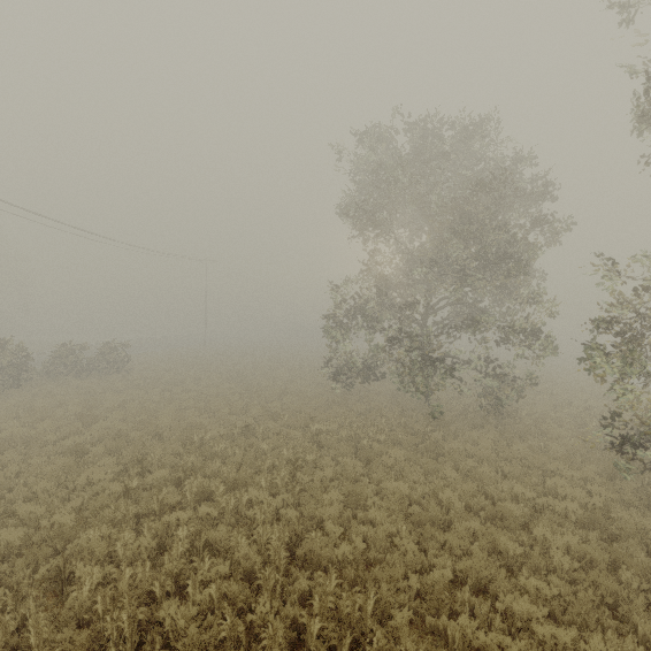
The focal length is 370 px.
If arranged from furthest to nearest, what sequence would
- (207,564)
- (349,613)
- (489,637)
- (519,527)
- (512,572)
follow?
(519,527), (512,572), (207,564), (349,613), (489,637)

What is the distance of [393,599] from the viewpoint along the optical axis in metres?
6.09

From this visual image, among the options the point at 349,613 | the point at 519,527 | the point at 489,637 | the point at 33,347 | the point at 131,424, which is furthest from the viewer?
the point at 33,347

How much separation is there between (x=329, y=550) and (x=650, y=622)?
5.42 metres

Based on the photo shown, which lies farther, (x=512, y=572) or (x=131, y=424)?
(x=131, y=424)

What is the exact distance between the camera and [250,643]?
17.6 feet

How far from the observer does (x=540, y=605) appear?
6117 mm

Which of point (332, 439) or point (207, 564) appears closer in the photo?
point (207, 564)

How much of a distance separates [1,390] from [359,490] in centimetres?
2379

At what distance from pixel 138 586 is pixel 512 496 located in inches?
365

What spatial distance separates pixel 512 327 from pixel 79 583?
44.5ft

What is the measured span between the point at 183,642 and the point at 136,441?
30.7 ft

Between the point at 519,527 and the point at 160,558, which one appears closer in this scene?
the point at 160,558

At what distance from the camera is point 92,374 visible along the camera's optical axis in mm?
29002

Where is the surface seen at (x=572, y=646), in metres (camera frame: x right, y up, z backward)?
(3.60, -4.68, -5.16)

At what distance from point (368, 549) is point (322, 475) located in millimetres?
2991

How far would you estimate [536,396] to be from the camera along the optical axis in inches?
853

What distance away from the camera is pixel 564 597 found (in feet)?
21.0

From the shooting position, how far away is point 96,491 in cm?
1011

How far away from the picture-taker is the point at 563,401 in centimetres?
2024

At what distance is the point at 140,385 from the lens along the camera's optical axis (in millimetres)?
24051

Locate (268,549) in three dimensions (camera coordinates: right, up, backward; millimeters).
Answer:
(-1188, -4743, -7795)

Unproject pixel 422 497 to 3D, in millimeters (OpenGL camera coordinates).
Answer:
(2806, -4925, -10373)
